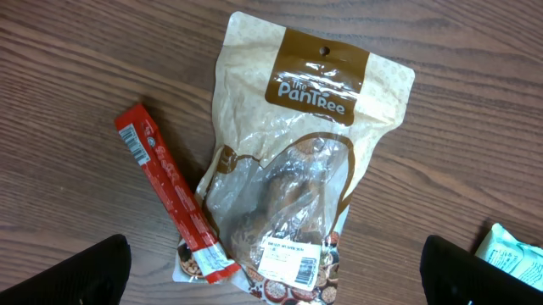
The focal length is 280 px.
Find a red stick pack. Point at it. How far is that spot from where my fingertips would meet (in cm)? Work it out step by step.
Where the fingertips would meet: pixel (270, 251), depth ≈ 9.5 cm
Red stick pack: pixel (169, 191), depth ≈ 21.8 cm
Forward = object depth − fingertip depth = 21.8 − 9.5 = 12.3 cm
Right of the fingertips ≈ -8.1 cm
Down from the fingertips ≈ -0.4 cm
Straight-line distance = √(forward² + right² + down²) = √(12.3² + (-8.1)² + (-0.4)²) = 14.7 cm
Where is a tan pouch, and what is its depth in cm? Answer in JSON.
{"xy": [298, 169], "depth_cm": 21.5}
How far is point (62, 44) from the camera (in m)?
0.205
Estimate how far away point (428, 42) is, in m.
0.229
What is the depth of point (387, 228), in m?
0.267
